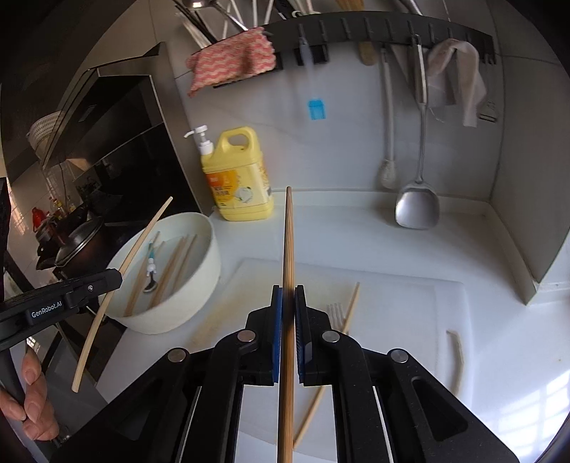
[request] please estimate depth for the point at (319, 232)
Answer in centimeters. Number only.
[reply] 44.2
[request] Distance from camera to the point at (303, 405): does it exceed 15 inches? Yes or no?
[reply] No.
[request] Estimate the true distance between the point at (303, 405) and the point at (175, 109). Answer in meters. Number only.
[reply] 0.626
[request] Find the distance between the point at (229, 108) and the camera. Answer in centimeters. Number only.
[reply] 44.0
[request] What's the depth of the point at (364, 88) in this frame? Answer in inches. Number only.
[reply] 13.3
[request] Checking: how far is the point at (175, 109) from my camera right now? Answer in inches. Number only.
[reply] 17.1
